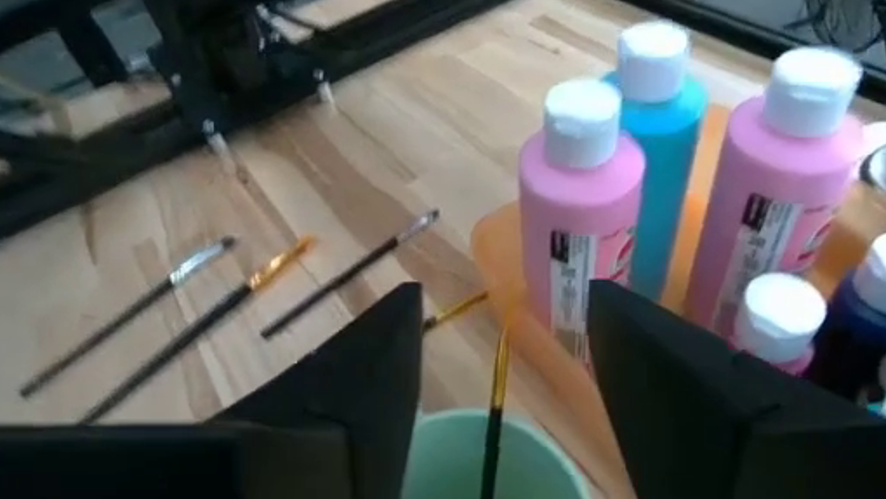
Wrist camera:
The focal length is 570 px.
Question: If the thin dark-handled brush at x=266, y=273 slid into the taller teal bottle at x=664, y=93, which way would the taller teal bottle at x=664, y=93 get knocked from the camera's view, right or left?
Answer: Right.

Question: Would the taller teal bottle at x=664, y=93 need a longer hook than the thin dark-handled brush at x=266, y=273 to pull it in to the camera?
Answer: No.

Question: For someone being photographed and looking back at this camera, is the thin dark-handled brush at x=266, y=273 on their left or right?
Answer: Right.

